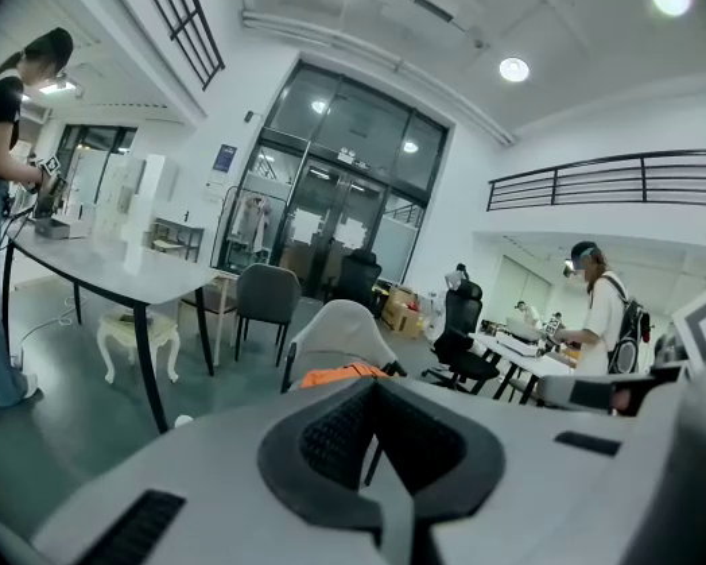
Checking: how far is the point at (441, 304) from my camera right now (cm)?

349.5 centimeters.

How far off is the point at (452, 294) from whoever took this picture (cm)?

190.4 centimeters.

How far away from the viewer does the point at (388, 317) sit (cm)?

356.4 centimeters.

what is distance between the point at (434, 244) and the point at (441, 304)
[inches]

47.1 inches.

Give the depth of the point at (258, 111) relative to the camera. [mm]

2727 millimeters.

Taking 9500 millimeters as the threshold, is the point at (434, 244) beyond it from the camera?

No.

